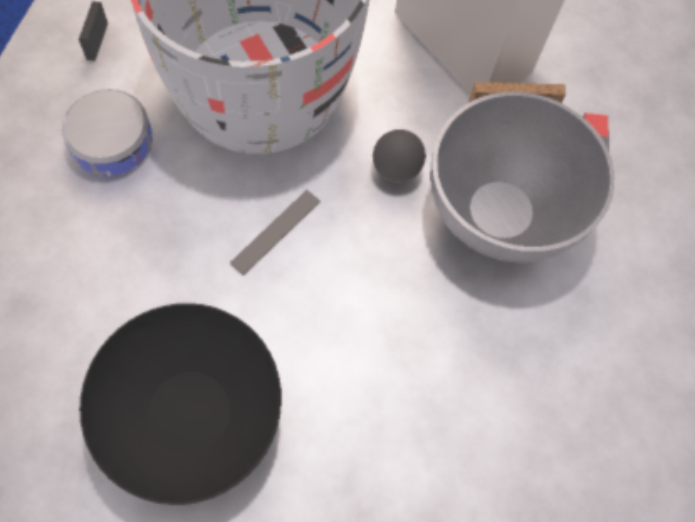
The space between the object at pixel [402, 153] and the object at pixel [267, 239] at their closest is 6.2 cm.
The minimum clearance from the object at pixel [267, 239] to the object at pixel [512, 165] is 11.1 cm.
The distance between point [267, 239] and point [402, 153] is 15.1 cm.
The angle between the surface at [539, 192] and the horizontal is 38 degrees.
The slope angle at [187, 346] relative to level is 34 degrees.
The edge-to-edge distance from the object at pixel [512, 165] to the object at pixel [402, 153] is 1.6 cm.
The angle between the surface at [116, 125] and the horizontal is 0 degrees.
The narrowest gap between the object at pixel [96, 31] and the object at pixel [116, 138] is 5.9 cm.
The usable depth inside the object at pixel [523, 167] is 8.4 cm.
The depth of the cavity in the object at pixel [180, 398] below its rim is 5.4 cm.
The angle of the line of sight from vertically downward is 23 degrees.
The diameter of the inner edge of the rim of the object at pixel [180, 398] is 16.2 cm.
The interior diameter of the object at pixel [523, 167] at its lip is 15.1 cm.
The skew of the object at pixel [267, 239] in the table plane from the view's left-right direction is 48 degrees.
